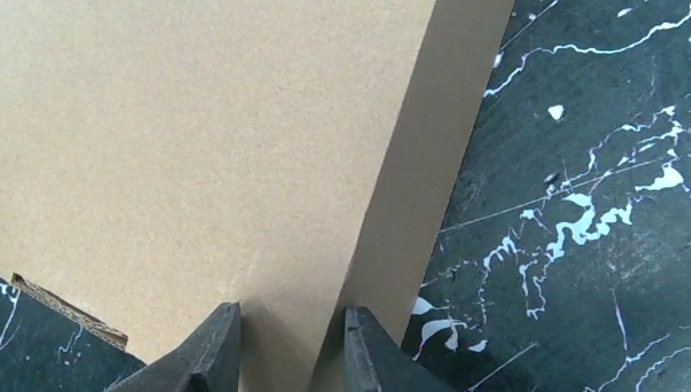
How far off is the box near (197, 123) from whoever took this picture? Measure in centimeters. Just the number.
16.5

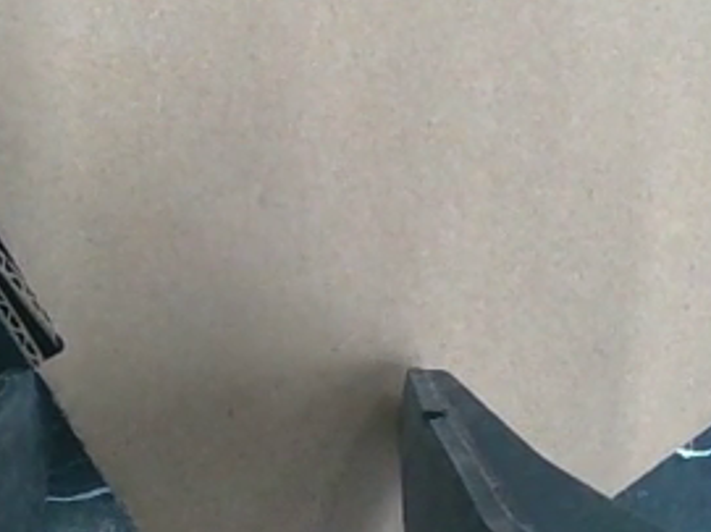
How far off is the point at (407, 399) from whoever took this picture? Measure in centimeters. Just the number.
13.5

